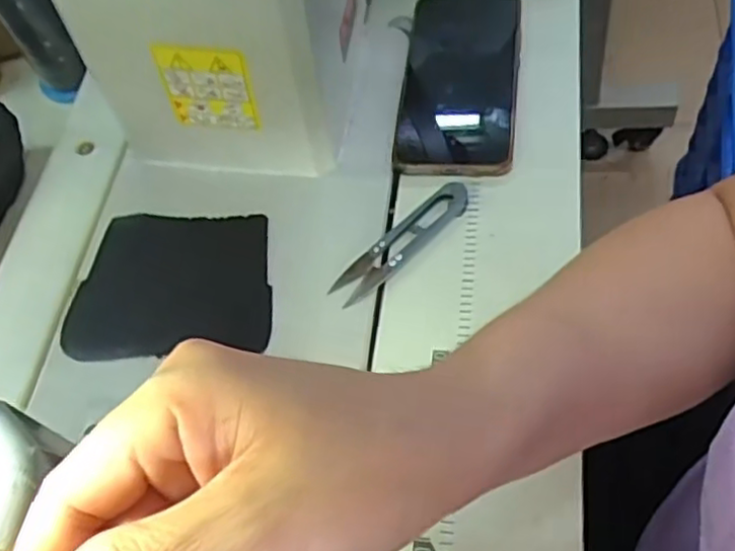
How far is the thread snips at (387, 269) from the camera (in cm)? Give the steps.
Edges: (331, 294), (459, 182)
Actual size ≈ 10.1 cm
Size in pixels = √((459 - 331)² + (294 - 182)²) = 170 px
Focal length ≈ 690 px
Distance = focal length · actual size / size in pixels = 690 · 10.1 / 170 = 41.0 cm
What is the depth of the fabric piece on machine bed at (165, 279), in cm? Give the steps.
Edges: (63, 320), (272, 319)
Actual size ≈ 12.3 cm
Size in pixels = √((272 - 63)² + (320 - 319)²) = 209 px
Distance = focal length · actual size / size in pixels = 690 · 12.3 / 209 = 40.6 cm
